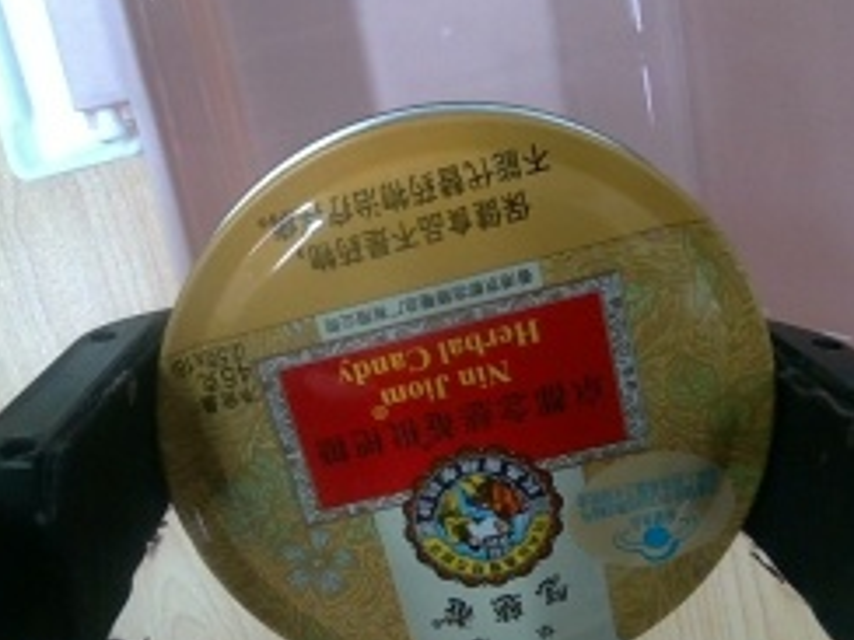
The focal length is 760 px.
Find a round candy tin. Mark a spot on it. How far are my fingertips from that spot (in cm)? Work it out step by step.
Where the fingertips would meet: at (433, 372), depth: about 11.2 cm
Round candy tin: at (463, 389), depth: about 8.1 cm
Ahead = object depth - fingertip depth = 8.1 - 11.2 = -3.1 cm
Right of the fingertips: about 0.1 cm
Down from the fingertips: about 0.0 cm
Total distance = sqrt(ahead^2 + right^2 + down^2) = sqrt((-3.1)^2 + 0.1^2 + 0.0^2) = 3.1 cm
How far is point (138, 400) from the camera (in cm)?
8.3
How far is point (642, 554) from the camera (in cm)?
8.7
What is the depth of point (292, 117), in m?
0.237
